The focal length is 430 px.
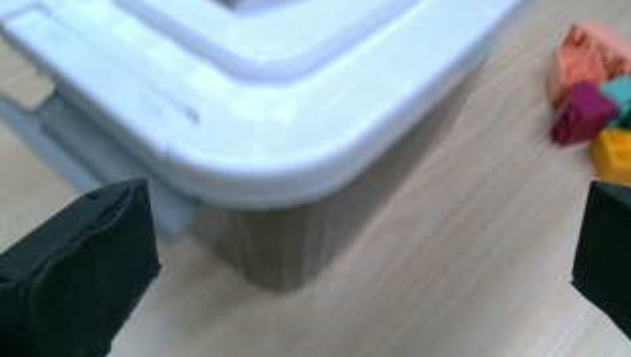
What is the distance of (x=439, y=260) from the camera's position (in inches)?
9.62

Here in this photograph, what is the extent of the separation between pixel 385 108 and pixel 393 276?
0.131 meters

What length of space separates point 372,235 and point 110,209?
0.632 ft

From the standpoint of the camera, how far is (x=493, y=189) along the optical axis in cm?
27.6

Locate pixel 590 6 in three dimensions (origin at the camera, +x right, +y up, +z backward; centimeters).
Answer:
(27.5, 17.2, -41.8)

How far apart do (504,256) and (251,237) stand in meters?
0.151

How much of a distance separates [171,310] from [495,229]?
189 millimetres

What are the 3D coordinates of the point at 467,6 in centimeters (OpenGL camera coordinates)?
(6.1, 6.9, -16.9)

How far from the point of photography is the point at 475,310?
0.748ft

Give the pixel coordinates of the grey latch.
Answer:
(78,145)

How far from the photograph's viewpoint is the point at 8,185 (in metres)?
0.266

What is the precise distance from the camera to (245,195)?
12.3cm

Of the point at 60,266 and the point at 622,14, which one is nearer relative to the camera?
the point at 60,266

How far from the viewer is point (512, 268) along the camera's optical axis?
0.796ft

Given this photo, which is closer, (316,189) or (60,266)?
(60,266)

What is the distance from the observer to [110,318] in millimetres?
74

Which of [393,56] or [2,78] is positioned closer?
[393,56]

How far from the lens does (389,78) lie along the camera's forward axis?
142 millimetres
